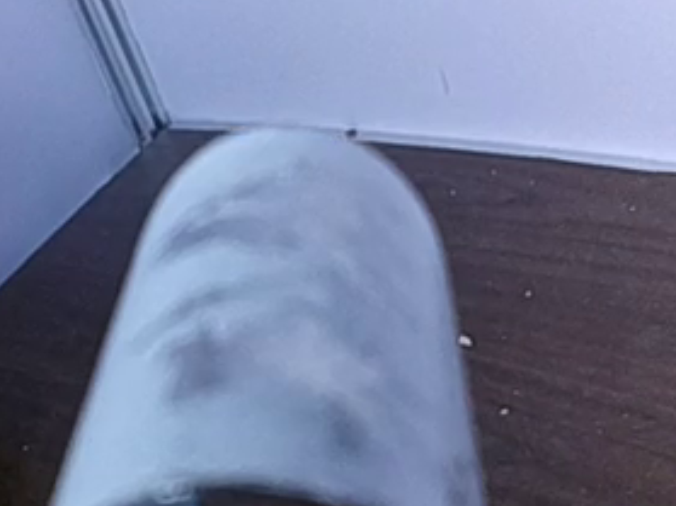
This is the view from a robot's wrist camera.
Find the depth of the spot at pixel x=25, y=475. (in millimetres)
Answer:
Roughly 431 mm from the viewpoint.
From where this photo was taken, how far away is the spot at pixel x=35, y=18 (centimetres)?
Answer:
Around 65.1 cm.
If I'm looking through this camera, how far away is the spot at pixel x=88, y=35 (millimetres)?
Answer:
Maybe 701 mm.
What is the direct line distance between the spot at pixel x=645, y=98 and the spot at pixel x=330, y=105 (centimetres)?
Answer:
Close to 25.4 cm.
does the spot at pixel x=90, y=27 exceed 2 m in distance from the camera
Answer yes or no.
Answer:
no
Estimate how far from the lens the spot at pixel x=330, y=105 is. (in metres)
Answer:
It's roughly 0.656 m from the lens.
